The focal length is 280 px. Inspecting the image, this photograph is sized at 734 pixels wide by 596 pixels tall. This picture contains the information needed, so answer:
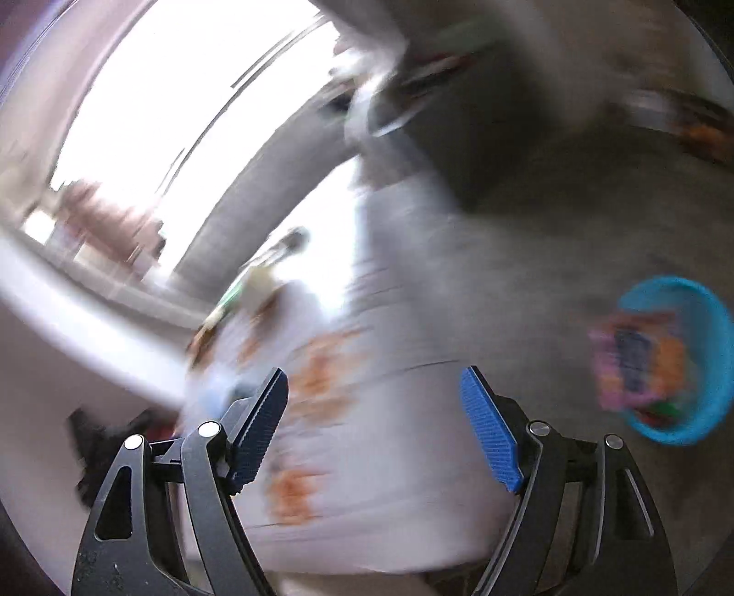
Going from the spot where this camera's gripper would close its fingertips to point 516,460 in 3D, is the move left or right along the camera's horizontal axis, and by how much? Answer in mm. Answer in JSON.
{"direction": "right", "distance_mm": 38}

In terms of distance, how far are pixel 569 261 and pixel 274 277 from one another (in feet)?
2.226

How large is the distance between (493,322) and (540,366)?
6.82 inches

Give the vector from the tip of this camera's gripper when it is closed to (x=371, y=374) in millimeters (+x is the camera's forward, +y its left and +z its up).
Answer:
(102, 4, -25)

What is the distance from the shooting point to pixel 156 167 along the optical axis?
148.9 centimetres

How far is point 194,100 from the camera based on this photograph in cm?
131.8

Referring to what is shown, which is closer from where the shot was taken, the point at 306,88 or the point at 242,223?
the point at 306,88

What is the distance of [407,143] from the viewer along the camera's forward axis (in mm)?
697

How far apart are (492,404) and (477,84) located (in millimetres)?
931

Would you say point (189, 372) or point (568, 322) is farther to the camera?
point (189, 372)

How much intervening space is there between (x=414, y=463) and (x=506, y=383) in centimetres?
49.2

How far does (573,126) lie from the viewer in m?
0.709

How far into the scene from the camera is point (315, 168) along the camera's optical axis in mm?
1880

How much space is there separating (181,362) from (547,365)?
151.4 centimetres

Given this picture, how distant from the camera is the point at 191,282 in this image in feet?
6.719

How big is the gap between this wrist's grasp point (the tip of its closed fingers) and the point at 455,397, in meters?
0.097

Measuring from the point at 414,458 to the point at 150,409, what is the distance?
4.488 ft

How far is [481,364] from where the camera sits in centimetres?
63.7

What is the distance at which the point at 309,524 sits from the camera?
0.614 feet

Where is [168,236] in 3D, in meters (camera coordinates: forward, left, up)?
(1.606, 1.498, 0.469)

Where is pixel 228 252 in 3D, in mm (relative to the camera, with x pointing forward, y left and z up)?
(2034, 1179, 391)

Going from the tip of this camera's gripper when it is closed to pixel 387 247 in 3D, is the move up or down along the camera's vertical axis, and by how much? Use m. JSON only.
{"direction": "up", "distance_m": 0.099}

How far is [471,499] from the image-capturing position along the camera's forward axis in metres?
0.142

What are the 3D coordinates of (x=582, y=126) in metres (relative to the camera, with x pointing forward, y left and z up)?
(0.682, -0.783, 0.657)

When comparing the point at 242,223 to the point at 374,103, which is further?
the point at 242,223

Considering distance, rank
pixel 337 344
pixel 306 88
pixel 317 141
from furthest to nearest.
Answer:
pixel 317 141 → pixel 306 88 → pixel 337 344

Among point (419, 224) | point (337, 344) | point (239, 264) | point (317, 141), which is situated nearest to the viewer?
point (337, 344)
